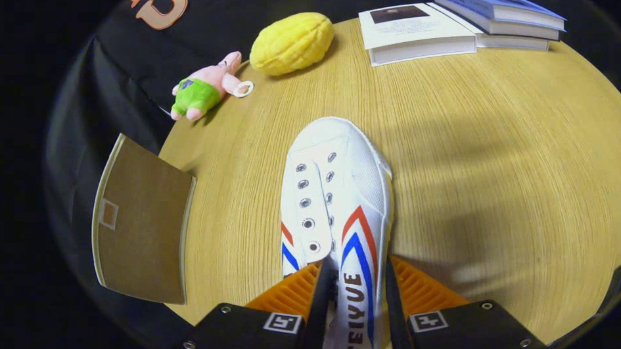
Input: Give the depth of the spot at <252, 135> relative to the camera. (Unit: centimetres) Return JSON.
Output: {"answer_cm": 33.8}
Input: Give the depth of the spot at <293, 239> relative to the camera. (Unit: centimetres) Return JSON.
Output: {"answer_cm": 15.6}
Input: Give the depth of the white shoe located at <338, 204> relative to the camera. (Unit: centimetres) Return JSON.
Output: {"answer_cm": 14.4}
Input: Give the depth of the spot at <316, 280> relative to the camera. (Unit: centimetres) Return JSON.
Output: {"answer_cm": 11.6}
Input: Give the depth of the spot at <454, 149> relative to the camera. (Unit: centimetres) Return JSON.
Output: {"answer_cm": 16.4}
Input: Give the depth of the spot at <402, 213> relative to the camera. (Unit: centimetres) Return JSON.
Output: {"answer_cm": 16.8}
